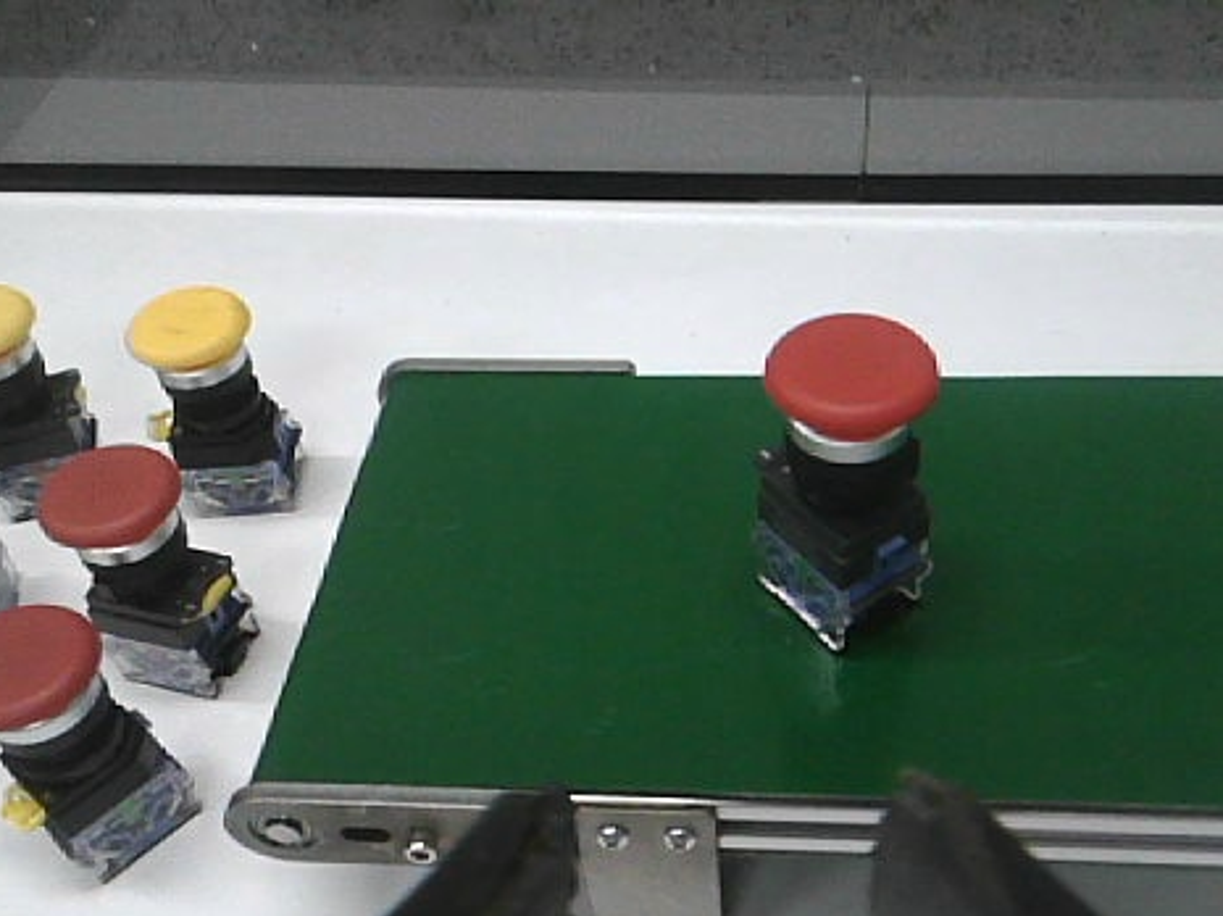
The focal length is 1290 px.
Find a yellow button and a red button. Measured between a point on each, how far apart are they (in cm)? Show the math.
Yellow button: at (188, 330), depth ≈ 40.7 cm
Red button: at (856, 375), depth ≈ 27.9 cm
Offset in the image plane ≈ 20.0 cm
Depth offset = 40.7 − 27.9 = 12.8 cm
Straight-line distance = √(offset in the image plane² + depth offset²) = √(20.0² + 12.8²) = 23.7 cm
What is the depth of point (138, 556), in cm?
36.3
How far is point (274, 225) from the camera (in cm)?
57.6
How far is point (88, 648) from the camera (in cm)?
32.4
